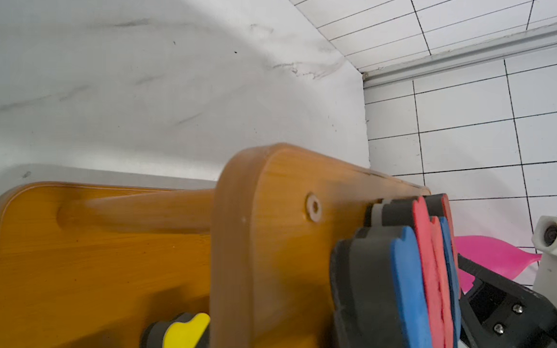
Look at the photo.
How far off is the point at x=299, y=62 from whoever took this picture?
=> about 434 mm
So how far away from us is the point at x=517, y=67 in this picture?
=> about 602 mm
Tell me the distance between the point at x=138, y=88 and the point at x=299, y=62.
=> about 270 mm
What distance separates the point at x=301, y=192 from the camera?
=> about 85 mm
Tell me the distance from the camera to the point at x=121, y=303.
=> about 185 mm
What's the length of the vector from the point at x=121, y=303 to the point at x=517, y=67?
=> about 726 mm
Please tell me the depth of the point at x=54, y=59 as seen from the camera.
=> about 168 mm
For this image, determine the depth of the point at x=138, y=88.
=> about 212 mm
